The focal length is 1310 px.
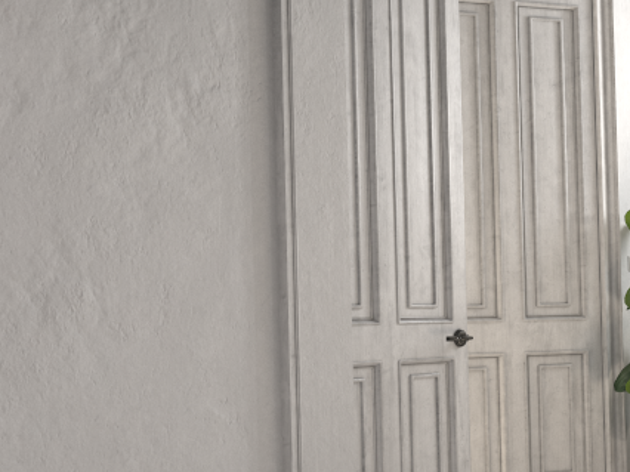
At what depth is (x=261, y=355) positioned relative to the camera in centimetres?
509

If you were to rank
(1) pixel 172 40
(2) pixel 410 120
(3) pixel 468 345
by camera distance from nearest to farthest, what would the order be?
(1) pixel 172 40 < (2) pixel 410 120 < (3) pixel 468 345

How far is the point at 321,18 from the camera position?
545cm

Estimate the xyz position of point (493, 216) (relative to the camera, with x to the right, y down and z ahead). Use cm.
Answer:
(89, -9, 660)

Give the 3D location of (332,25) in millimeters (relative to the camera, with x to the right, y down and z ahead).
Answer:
(70, -869, 5490)

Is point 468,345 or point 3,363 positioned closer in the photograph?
point 3,363

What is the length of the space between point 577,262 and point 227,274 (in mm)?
2441

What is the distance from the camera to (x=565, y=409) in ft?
21.9

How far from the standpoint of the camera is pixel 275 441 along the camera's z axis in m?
5.11

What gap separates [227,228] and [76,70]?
85cm

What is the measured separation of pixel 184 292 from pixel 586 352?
8.81ft

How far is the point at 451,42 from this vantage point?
607 cm

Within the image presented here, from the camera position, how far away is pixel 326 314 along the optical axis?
5357 mm

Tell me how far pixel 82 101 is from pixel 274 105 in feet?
3.01

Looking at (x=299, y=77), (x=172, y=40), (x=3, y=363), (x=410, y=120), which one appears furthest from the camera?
(x=410, y=120)

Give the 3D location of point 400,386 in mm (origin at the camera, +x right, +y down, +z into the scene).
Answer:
(369, 655, 5665)

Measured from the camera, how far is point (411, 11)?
5916 mm

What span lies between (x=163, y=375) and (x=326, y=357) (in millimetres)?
837

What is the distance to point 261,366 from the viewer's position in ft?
16.7

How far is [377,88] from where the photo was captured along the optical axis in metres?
5.69

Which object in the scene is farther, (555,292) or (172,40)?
(555,292)

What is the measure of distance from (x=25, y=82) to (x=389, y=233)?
187 cm

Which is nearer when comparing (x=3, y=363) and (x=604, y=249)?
(x=3, y=363)
